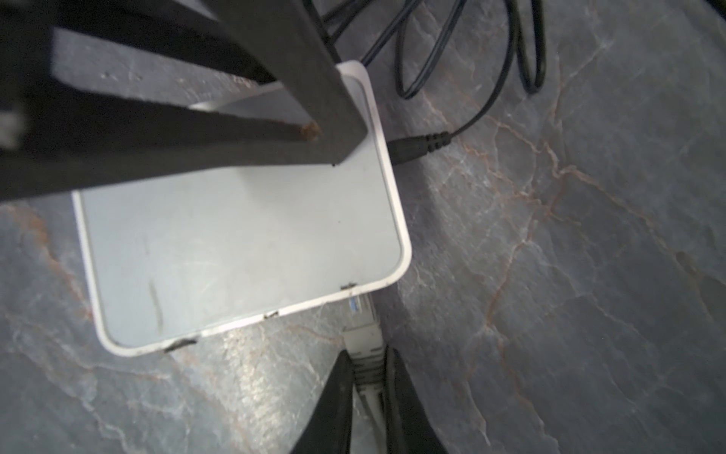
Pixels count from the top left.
As the crow flies, the point at (144, 303) to the grey plug at pixel (363, 335) is 71mm.
As the crow flies, the point at (494, 244) to the white switch at pixel (235, 243) is 96mm.
As the crow flies, the point at (336, 347) to the point at (575, 141) is 124mm.
